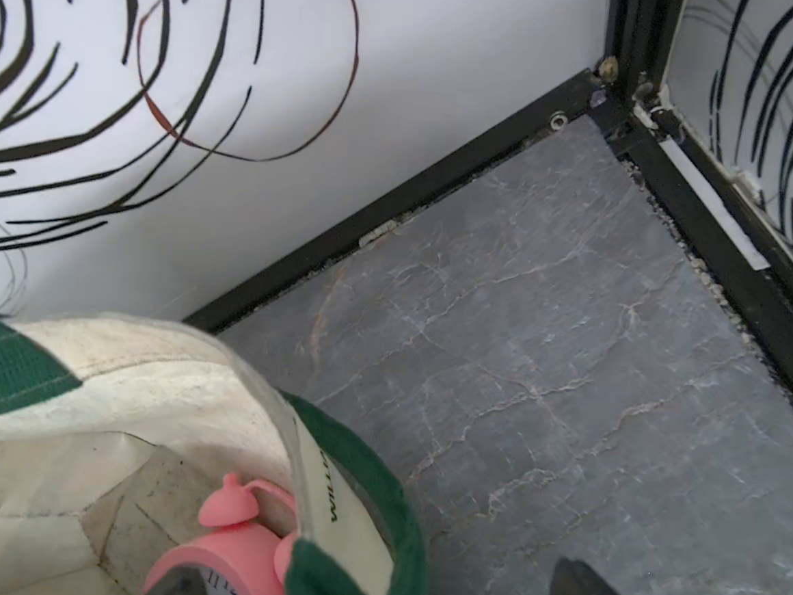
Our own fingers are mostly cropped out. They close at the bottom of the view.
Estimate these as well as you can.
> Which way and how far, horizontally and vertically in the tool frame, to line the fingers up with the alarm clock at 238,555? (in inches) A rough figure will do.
3 inches to the left, 5 inches down.
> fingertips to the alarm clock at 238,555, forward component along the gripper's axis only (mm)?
115 millimetres.
